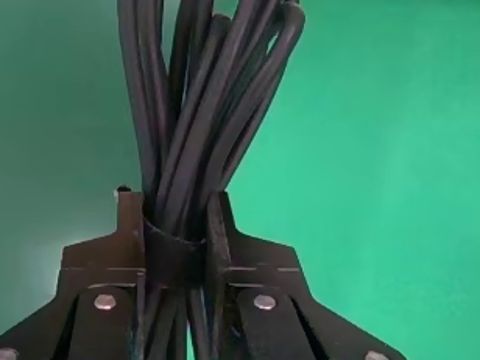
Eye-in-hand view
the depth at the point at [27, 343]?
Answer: 10.4 centimetres
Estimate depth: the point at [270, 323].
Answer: 11.5 centimetres
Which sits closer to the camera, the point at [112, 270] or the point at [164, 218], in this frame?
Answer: the point at [112, 270]
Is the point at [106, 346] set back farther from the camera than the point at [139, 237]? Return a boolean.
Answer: false
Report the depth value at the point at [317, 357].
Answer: 11.4 centimetres
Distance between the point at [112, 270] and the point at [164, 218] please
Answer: 2.8 centimetres
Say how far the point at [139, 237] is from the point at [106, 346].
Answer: 4.4 centimetres
